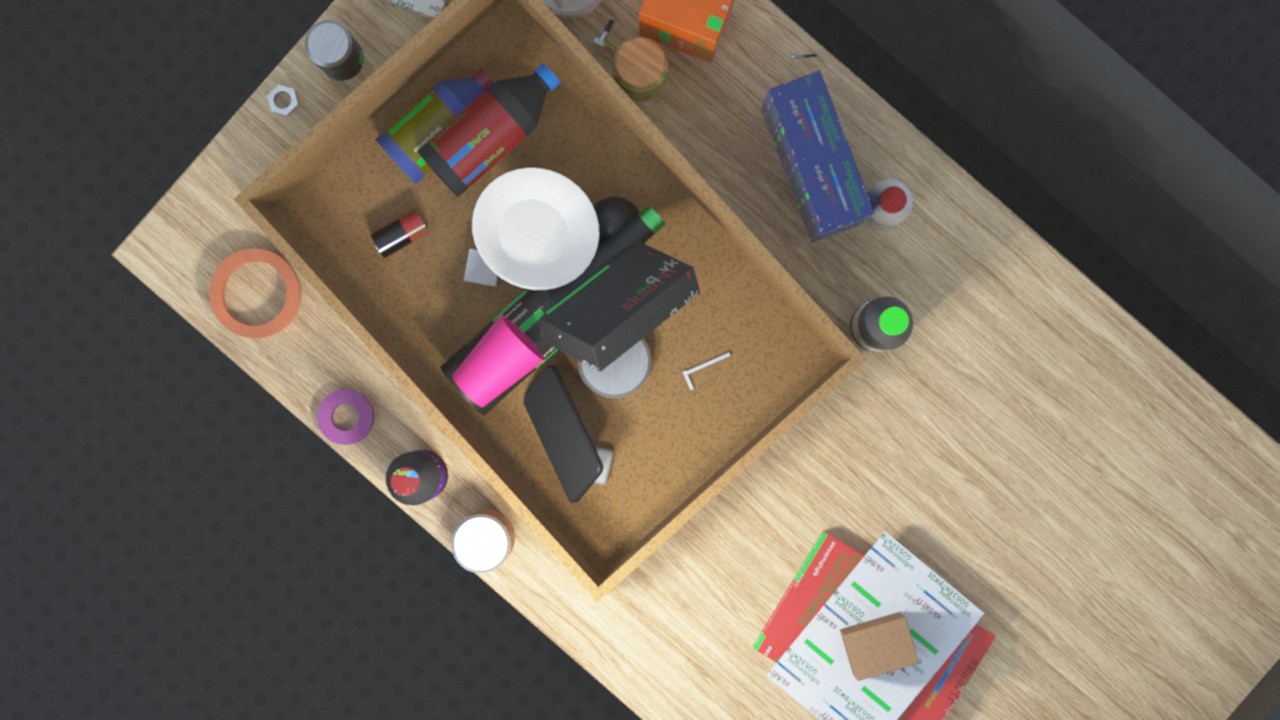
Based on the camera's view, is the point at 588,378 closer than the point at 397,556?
Yes

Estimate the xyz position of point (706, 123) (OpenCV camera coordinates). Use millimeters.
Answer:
(78, -277, 3018)

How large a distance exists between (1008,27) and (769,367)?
484mm

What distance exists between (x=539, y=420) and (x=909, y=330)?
0.44 metres

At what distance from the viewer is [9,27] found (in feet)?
12.14

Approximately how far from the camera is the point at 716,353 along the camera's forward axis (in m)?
3.01

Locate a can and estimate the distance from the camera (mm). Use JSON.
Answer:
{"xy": [334, 50], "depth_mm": 2885}

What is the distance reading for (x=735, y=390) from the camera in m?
3.01

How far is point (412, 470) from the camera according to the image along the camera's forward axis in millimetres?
2782

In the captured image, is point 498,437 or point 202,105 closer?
point 498,437

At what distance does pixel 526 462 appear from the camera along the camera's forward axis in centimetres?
301.0

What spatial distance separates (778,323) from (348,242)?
0.51 m

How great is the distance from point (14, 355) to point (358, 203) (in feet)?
2.96

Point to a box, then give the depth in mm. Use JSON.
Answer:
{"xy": [619, 306], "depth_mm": 2844}

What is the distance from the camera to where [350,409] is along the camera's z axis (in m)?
3.01

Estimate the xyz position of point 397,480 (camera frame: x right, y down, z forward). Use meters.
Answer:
(-0.262, 0.130, 2.782)

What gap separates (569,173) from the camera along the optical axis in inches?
118.69

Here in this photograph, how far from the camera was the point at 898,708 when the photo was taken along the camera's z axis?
296.5 centimetres
